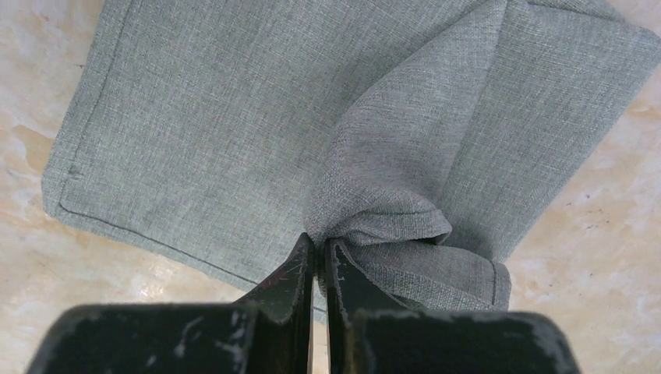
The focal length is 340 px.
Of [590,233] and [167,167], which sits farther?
[590,233]

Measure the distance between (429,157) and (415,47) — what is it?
0.06 metres

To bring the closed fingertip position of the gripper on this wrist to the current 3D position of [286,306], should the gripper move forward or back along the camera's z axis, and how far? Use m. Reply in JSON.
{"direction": "back", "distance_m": 0.079}

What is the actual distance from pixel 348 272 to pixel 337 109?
113 millimetres

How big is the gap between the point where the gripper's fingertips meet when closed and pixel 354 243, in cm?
1.9

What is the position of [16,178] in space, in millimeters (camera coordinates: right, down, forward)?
(-184, -7, 195)

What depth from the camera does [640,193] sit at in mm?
214

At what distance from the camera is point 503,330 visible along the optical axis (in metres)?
0.03

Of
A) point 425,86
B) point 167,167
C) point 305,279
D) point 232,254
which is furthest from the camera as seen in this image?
point 232,254

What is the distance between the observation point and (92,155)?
0.19 m

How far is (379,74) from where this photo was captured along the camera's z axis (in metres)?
0.18

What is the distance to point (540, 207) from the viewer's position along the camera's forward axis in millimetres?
205

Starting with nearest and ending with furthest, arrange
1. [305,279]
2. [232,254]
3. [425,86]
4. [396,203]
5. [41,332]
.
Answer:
[305,279] < [396,203] < [425,86] < [232,254] < [41,332]

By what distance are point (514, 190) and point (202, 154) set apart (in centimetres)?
18.4

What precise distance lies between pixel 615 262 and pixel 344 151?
22.8cm

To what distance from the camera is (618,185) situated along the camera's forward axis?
0.692ft

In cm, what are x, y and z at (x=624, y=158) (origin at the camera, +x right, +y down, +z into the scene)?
(18.0, -1.9, 20.4)

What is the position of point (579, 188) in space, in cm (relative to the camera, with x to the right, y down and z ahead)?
(15.7, 0.0, 21.1)

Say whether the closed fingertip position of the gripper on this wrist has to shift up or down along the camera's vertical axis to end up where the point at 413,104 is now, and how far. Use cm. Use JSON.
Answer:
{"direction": "up", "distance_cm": 6.1}

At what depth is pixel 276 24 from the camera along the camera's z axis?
167 millimetres

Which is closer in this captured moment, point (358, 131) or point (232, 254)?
point (358, 131)

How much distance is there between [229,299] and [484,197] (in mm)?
182

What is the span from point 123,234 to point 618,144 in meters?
0.31

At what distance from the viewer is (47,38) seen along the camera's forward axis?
6.53 inches

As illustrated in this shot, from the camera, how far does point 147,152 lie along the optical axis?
191 millimetres

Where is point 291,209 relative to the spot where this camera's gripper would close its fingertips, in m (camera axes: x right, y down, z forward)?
(-0.021, -0.008, 0.060)

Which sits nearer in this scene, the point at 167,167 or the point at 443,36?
the point at 443,36
